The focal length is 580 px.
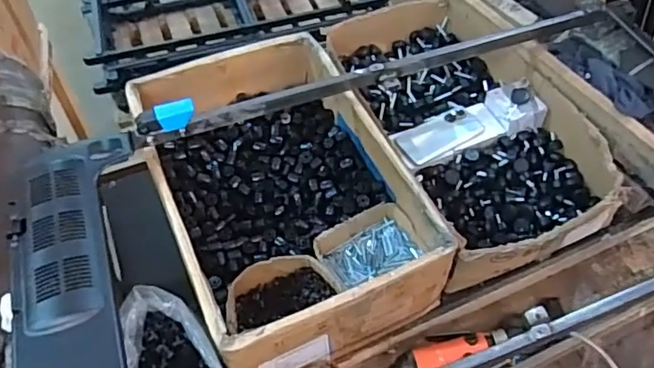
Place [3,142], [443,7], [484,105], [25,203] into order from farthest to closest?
[443,7] → [484,105] → [3,142] → [25,203]

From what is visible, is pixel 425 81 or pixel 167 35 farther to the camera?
pixel 167 35

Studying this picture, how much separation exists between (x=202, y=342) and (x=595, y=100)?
0.744 metres

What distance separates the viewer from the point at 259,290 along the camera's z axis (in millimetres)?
916

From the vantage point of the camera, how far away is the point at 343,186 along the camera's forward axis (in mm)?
997

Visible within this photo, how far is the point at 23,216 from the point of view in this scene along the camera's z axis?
767 mm

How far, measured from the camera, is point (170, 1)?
7.790 feet

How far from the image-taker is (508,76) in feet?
3.655

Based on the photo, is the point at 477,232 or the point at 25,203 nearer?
the point at 25,203

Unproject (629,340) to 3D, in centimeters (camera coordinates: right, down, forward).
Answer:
(90.0, 46.3, 170.7)

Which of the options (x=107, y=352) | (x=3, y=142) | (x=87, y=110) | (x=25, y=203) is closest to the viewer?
(x=107, y=352)

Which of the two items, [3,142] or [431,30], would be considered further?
[431,30]

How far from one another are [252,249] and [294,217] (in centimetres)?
9.1

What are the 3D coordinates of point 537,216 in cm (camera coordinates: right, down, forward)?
(35.8, 5.4, 97.0)

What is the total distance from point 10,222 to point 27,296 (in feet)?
0.395

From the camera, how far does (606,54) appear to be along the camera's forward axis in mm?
1027

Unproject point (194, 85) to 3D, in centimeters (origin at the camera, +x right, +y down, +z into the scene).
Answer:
(-23.5, -17.6, 102.8)

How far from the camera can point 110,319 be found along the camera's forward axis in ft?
2.259

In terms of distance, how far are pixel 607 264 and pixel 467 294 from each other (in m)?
0.287

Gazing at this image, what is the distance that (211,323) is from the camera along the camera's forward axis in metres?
0.738

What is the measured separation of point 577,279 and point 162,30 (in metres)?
1.854

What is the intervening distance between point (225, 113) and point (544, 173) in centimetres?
57.5

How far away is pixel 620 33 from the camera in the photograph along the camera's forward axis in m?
1.025
